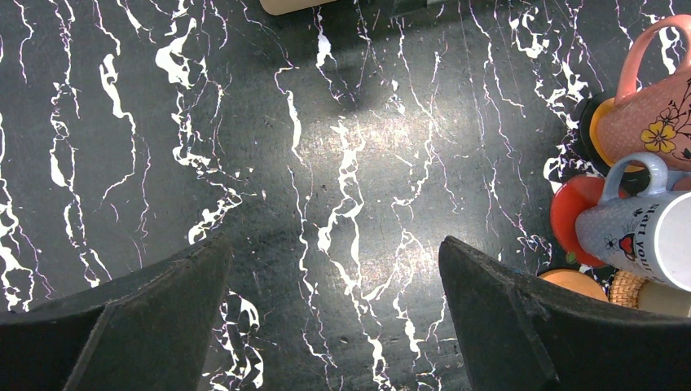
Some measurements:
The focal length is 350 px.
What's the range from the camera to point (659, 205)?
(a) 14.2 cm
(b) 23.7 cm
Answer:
b
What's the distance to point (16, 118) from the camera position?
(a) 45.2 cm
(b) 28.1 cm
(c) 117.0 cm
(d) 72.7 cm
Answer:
b
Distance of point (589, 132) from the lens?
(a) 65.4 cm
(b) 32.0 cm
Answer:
b
